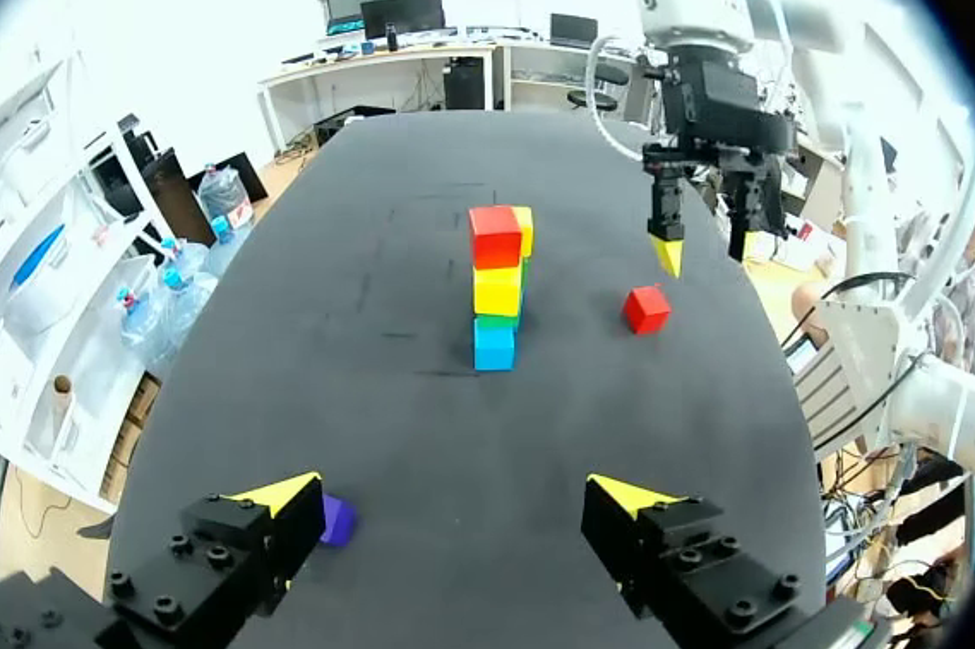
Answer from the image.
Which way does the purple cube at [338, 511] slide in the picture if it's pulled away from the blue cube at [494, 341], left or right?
Left
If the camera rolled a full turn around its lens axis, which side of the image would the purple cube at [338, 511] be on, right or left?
Left
